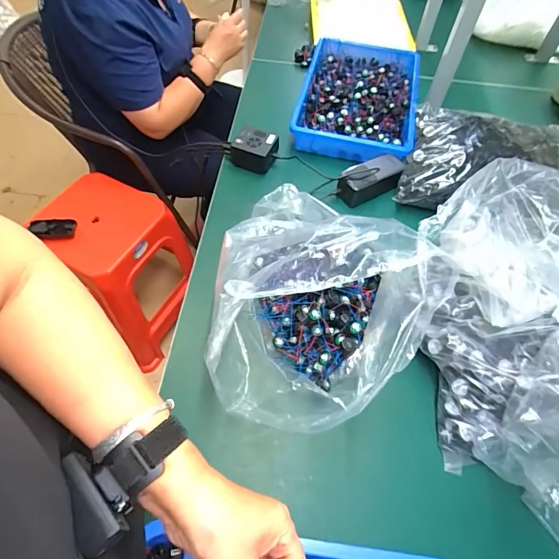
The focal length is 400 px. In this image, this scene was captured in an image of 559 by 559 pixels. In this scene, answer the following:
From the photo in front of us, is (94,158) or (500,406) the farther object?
(94,158)

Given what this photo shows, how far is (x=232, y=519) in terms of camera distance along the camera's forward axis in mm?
280

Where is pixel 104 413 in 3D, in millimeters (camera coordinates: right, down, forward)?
(-121, 93, 276)

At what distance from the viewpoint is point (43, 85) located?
1119mm

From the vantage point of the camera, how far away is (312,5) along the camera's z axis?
3.935 ft

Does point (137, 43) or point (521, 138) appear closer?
point (521, 138)

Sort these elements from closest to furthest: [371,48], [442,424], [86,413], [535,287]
[86,413]
[535,287]
[442,424]
[371,48]

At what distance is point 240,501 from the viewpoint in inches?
11.45

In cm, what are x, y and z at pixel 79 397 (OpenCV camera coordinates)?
(-13.8, 8.2, 27.4)

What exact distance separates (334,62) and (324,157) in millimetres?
306

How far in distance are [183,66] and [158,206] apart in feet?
1.174

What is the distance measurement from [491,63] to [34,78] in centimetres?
125.7

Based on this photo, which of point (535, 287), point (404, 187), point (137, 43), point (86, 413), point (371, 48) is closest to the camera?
point (86, 413)

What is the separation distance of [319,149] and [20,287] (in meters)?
0.675

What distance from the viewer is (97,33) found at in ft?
2.757

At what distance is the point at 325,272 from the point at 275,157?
1.414 feet

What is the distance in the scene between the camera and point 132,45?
885 mm

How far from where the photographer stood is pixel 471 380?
0.501 m

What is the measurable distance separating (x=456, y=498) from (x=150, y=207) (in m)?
0.950

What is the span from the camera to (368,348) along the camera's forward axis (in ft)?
1.798

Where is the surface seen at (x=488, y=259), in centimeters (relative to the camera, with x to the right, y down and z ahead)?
(26.8, -2.6, 50.9)

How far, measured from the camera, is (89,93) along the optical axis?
0.988 meters

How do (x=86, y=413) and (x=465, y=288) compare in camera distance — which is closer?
(x=86, y=413)
